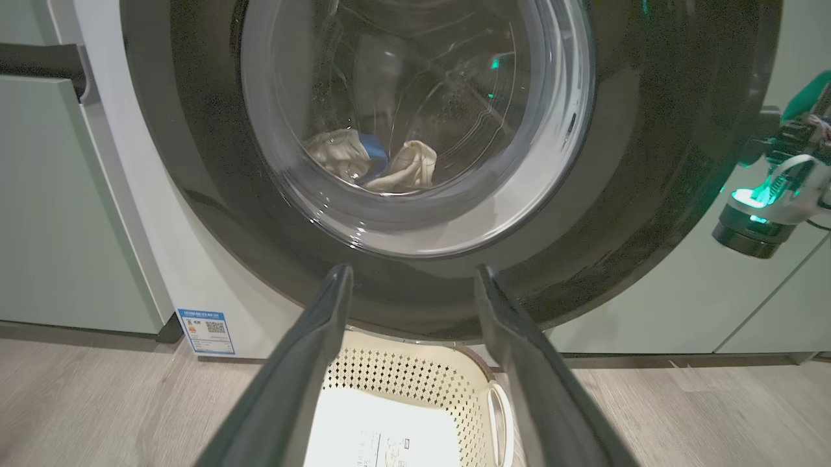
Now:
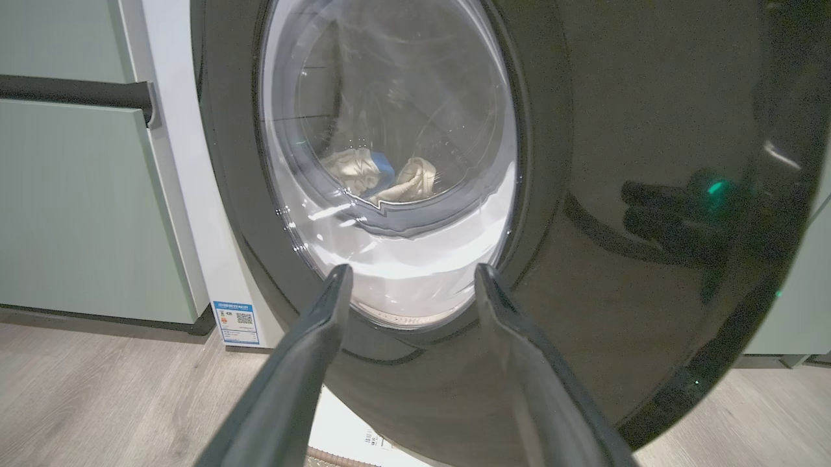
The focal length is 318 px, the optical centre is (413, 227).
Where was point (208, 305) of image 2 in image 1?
[172, 313]
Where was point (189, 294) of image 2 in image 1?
[150, 301]
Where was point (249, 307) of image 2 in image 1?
[220, 315]
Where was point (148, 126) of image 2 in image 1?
[80, 100]
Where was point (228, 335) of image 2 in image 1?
[199, 345]
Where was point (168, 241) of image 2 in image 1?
[117, 242]
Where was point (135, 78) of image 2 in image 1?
[58, 39]
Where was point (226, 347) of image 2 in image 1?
[198, 358]
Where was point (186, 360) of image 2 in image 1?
[152, 373]
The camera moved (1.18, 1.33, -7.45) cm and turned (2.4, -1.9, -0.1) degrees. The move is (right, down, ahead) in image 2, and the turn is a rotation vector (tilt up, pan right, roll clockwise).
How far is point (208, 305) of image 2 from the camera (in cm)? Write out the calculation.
In image 1: (172, 313)
Lens distortion: small
Corrected for the turn = (172, 313) rotated by (-2.4, 1.9, 0.1) degrees = (185, 325)
Shift in x = 185 − 208 = -23 px
Pixels from centre = 185 − 413 = -228 px
Depth = (focal length × move right − pixels from centre × move ahead) ÷ shift = (318 × 1.18 − (-228) × (-7.45)) ÷ (-23) = (375.24 − 1698.6) ÷ (-23) = -1323.36 ÷ (-23) = 57.5 cm
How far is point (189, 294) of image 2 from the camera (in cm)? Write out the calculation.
In image 1: (150, 301)
Lens distortion: too large to triangulate
Depth ≈ 53.7 cm
